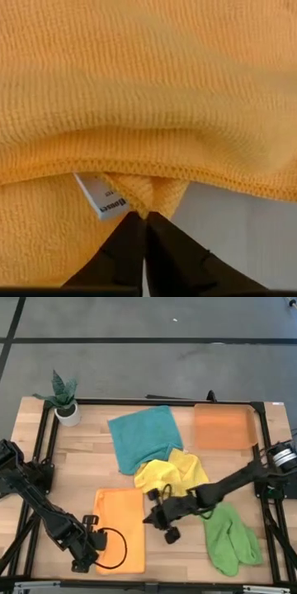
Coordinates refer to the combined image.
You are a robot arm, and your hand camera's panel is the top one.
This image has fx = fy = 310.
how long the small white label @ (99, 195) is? 1.8 cm
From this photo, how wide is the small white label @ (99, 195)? 1.0 cm
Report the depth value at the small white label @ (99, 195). 11.2 cm
